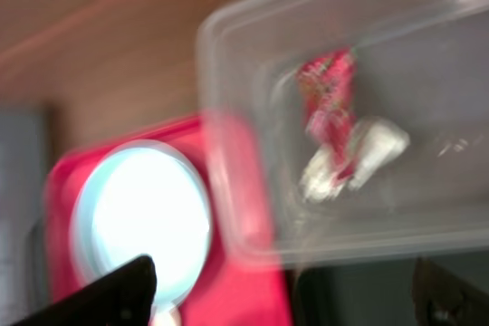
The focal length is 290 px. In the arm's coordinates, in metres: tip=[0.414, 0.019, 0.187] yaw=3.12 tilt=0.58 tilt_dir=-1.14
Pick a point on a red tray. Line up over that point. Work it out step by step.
Red tray: at (237, 297)
Going straight down, the gripper lands at: (338, 216)
Offset right in the picture ≈ -0.103 m
Offset up in the picture ≈ -0.087 m
Picture right, in the arm's axes = (cos(yaw), sin(yaw)) = (cos(3.12), sin(3.12)) = (-1.000, 0.022)
Picture up, in the arm's axes = (-sin(yaw), cos(yaw)) = (-0.022, -1.000)
Move = offset right × picture right + offset up × picture up = -0.103 × (-1.000, 0.022) + (-0.087) × (-0.022, -1.000) = (0.105, 0.085) m
New position = tip + move = (0.414, 0.019) + (0.105, 0.085) = (0.519, 0.104) m
Distance to move = √(0.105² + 0.085²) = 0.135 m
Lined up before moving (within 0.02 m)? 0.135 ≥ 0.02, so no
